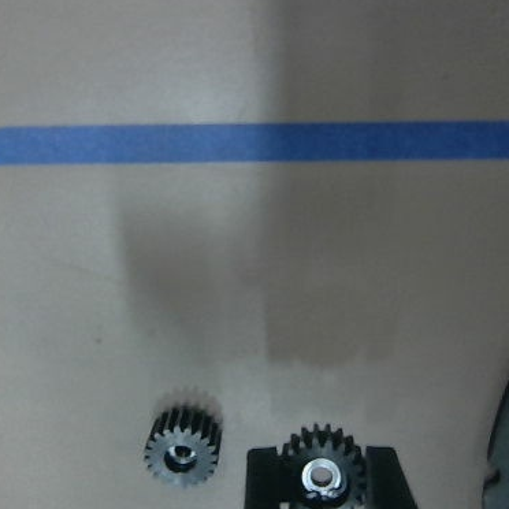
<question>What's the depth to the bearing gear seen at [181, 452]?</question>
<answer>188 mm.</answer>
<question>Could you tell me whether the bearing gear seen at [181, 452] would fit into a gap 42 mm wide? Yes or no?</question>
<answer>Yes.</answer>
